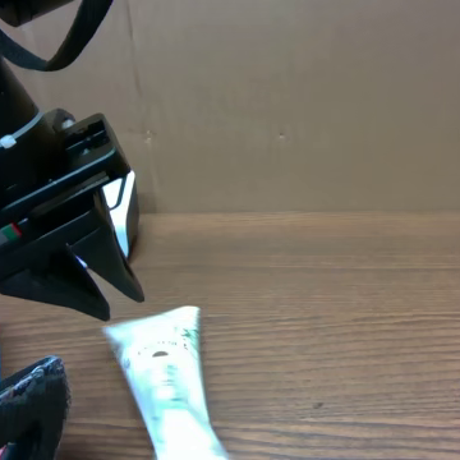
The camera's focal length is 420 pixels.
<question>Advance the TCP 10 centimeters along its approach direction: would it remain short of the Pantene tube? Reply YES or NO.</question>
<answer>YES</answer>
<question>Before grasping the Pantene tube, should you move the gripper right? Reply YES or NO.</question>
<answer>NO</answer>
